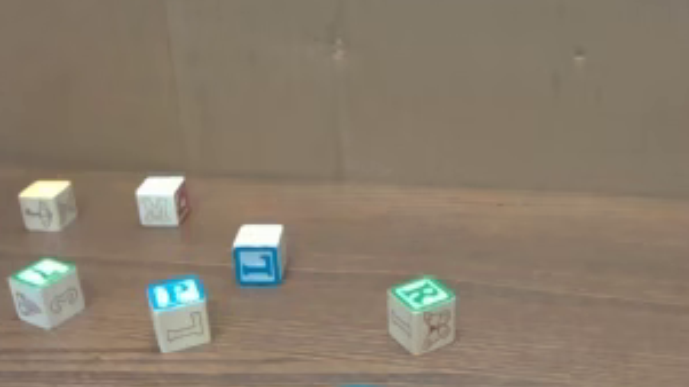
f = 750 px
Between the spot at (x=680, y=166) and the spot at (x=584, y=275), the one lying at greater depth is the spot at (x=680, y=166).
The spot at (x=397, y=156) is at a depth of 63.5cm.
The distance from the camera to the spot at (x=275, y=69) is 62.9cm.
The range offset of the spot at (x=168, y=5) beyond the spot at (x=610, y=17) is 8.3cm.
